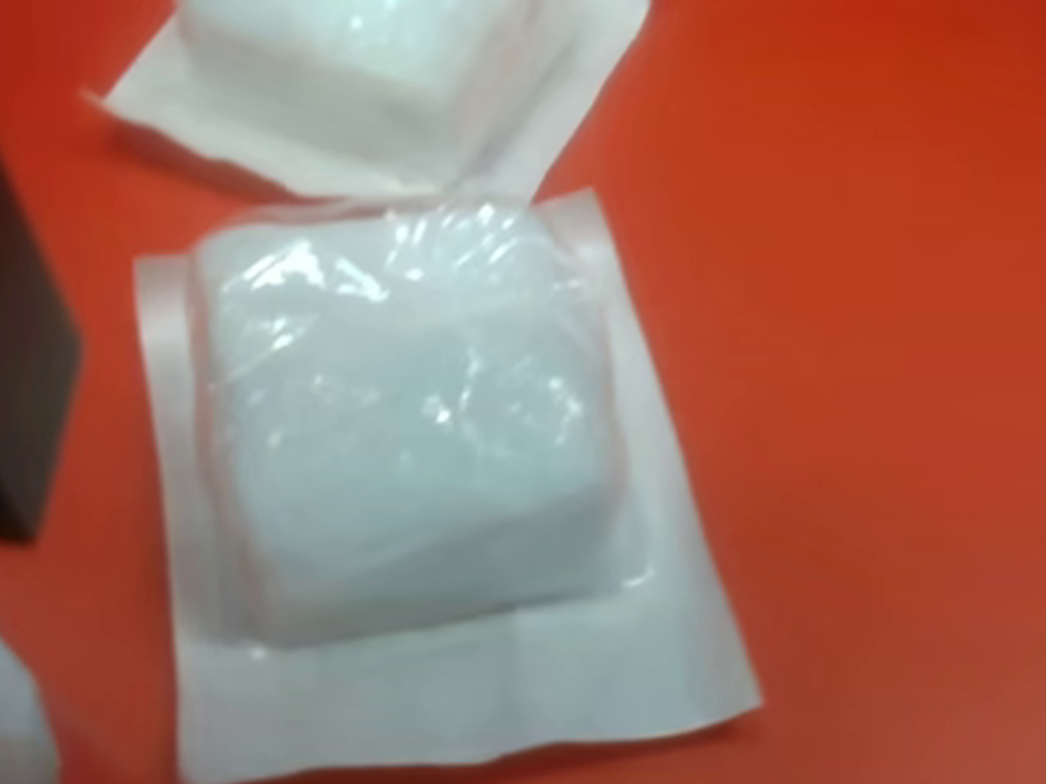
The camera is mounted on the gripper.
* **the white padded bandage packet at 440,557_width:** 69 mm
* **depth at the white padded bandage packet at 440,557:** 177 mm
